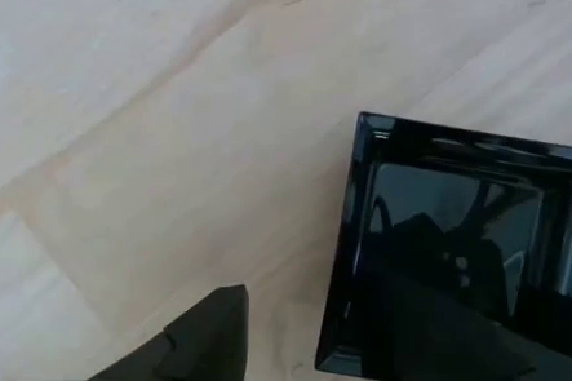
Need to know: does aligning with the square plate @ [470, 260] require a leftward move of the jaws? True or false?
False
